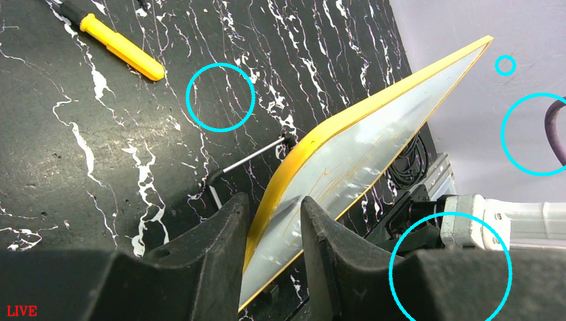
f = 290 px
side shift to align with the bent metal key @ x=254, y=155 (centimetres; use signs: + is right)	-3
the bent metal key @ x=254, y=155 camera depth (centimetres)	39
